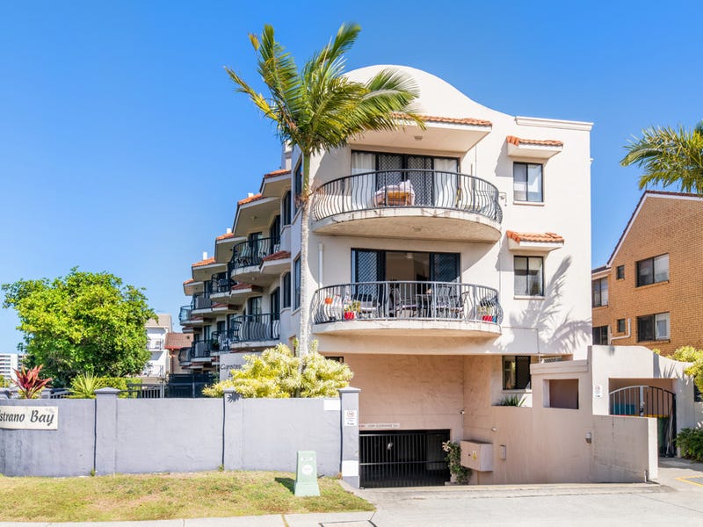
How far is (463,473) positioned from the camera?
79.1ft

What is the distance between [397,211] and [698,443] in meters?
9.53

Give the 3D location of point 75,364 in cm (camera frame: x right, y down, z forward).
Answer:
(-1244, 453, 3272)

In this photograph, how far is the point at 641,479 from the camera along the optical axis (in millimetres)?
15125

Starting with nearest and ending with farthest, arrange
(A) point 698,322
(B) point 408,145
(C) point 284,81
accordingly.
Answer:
(C) point 284,81 < (B) point 408,145 < (A) point 698,322

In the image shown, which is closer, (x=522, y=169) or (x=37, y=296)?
(x=522, y=169)

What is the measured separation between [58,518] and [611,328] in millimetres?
28124

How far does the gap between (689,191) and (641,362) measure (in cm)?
514

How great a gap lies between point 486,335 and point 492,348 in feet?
2.83

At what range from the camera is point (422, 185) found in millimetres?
22000

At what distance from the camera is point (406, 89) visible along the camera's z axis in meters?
19.9

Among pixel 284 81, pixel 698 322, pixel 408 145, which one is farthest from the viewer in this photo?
pixel 698 322

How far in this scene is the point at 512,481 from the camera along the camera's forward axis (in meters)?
21.3

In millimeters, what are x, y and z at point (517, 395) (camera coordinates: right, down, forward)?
(5267, 4205, 23109)

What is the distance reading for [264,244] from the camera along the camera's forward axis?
31.5m

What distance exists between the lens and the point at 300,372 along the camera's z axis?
17.3 m

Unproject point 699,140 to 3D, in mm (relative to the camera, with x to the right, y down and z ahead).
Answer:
(9296, -3270, 19391)

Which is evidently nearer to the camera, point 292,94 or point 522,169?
point 292,94

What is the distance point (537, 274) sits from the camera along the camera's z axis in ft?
75.9

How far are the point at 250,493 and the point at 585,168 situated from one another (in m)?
16.0

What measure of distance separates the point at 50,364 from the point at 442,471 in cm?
1894

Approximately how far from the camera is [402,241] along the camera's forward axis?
2219 centimetres

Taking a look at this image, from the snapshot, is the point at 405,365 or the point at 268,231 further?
the point at 268,231
